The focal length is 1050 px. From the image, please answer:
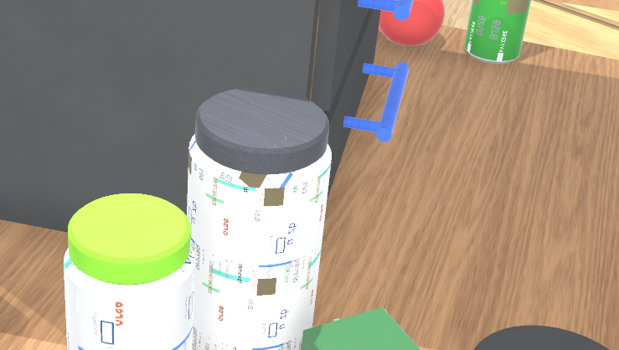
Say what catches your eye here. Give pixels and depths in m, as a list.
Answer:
- jar [255,228]: 0.531 m

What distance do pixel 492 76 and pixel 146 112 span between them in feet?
1.38

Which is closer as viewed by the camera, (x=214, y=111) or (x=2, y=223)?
(x=214, y=111)

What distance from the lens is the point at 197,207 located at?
54.3cm

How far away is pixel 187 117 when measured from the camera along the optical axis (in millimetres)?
637

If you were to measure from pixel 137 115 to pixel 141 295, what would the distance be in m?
0.20

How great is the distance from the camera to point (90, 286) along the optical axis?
0.47 metres

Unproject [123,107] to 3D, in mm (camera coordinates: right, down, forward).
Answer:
(-114, -41, 642)

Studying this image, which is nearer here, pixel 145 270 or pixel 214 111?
pixel 145 270

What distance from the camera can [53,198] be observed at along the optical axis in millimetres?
688

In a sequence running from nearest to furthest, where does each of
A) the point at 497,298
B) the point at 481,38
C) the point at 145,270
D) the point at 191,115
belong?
the point at 145,270
the point at 191,115
the point at 497,298
the point at 481,38

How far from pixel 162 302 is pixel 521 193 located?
0.39 meters

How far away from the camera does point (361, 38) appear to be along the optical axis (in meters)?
0.79

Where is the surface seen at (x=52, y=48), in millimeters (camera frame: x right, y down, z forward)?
(-154, -76, 630)

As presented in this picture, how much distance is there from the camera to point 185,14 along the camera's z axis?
0.60 metres

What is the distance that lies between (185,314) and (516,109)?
1.619 ft

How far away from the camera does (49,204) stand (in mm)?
691

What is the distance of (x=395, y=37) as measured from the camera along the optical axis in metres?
0.98
